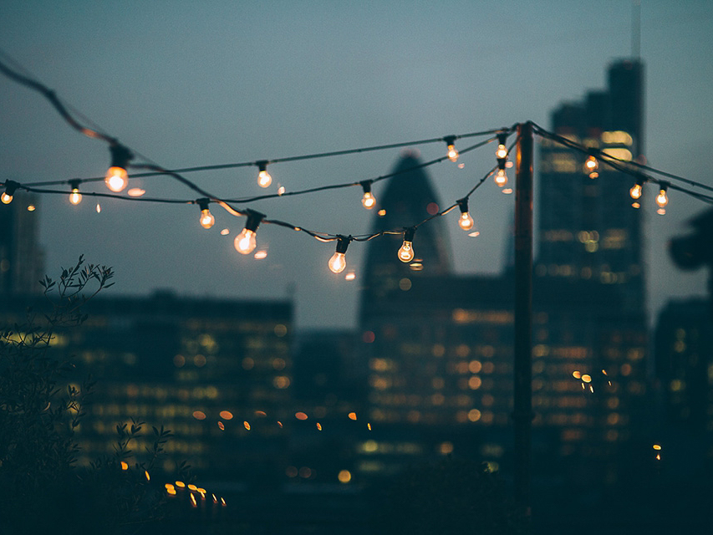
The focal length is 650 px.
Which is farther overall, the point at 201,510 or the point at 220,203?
the point at 201,510

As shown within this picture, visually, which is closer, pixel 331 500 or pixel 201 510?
pixel 201 510

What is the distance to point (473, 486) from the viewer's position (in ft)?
27.7

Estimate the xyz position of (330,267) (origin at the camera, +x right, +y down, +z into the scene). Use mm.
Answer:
(-308, 4, 7717)

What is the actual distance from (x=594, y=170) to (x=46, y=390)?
294 inches

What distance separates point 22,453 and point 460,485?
5220mm

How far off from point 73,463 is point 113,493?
34.0 inches

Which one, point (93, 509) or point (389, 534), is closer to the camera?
point (93, 509)

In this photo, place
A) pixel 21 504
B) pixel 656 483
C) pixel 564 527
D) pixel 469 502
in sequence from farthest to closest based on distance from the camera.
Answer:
1. pixel 656 483
2. pixel 564 527
3. pixel 469 502
4. pixel 21 504

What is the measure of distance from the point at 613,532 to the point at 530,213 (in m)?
5.50

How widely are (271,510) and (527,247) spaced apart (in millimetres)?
6087

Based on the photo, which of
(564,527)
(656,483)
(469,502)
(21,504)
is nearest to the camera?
(21,504)

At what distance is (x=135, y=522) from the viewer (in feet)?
23.1

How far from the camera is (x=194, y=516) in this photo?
31.9ft

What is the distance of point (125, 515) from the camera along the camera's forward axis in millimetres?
7096

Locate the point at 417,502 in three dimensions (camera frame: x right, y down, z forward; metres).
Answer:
(0.78, 3.02, 8.41)

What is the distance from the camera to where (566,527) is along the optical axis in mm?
10231

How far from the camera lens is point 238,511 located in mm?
10143

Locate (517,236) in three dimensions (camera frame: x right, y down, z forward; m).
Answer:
(2.00, -0.38, 8.17)

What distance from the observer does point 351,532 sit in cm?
1149

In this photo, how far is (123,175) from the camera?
5206 mm

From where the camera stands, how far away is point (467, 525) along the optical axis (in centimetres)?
813

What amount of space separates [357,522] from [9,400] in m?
5.29
